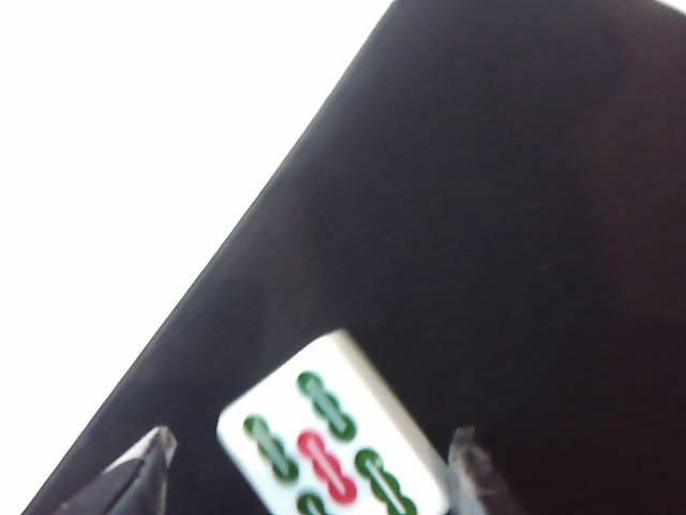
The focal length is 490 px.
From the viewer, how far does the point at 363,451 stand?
99 millimetres

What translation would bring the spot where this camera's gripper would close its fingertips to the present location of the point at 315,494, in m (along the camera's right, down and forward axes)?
(0.002, 0.011, 0.007)

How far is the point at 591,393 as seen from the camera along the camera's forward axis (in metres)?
0.11

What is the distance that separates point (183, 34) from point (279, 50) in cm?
3.0

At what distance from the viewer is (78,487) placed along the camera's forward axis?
137mm

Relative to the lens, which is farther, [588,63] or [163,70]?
[163,70]

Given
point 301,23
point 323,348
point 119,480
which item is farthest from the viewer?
point 301,23

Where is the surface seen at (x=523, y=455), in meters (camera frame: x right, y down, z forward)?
(0.039, 0.045, 0.113)

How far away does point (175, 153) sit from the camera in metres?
0.14

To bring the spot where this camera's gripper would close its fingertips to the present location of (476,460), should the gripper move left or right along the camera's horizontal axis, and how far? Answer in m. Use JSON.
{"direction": "right", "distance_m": 0.031}

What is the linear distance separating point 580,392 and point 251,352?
0.08 m

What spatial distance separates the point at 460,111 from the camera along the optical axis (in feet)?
0.40

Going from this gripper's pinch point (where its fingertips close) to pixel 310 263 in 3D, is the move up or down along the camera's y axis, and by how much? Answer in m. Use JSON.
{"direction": "up", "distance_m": 0.037}

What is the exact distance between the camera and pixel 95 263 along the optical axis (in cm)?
14.3

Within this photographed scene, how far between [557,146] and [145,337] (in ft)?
0.39

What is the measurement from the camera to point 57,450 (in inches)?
5.57

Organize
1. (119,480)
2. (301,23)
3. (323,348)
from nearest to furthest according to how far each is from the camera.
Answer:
(119,480) < (323,348) < (301,23)

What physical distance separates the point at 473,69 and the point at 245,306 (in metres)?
0.08

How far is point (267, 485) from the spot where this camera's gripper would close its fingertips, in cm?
1.8

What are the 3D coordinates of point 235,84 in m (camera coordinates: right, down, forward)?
(-0.033, -0.049, 0.137)

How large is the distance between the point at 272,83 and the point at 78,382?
0.10 metres

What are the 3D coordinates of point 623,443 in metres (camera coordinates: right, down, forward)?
(0.060, 0.041, 0.109)

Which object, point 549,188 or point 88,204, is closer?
point 549,188

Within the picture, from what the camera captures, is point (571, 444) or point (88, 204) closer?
point (571, 444)

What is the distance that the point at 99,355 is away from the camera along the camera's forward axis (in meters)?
0.14

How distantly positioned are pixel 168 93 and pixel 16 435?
11.1 cm

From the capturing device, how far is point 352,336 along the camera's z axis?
12.3 centimetres
